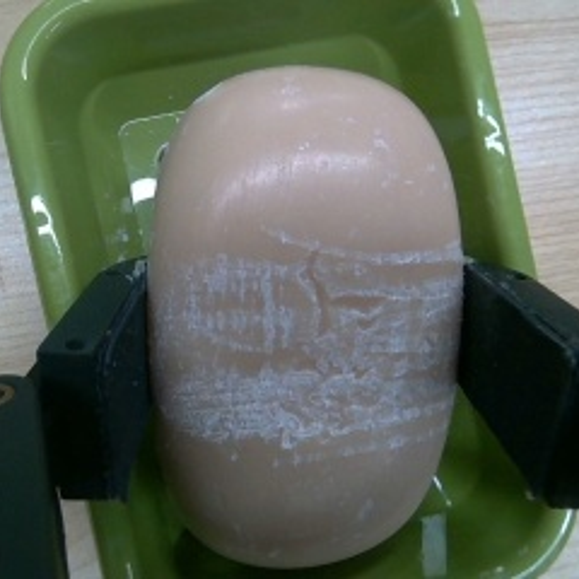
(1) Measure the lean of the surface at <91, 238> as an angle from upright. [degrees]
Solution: 14°
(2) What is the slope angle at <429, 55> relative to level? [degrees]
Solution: 79°
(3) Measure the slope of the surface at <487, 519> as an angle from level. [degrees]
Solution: 72°
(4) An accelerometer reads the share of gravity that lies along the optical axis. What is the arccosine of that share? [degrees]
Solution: 9°
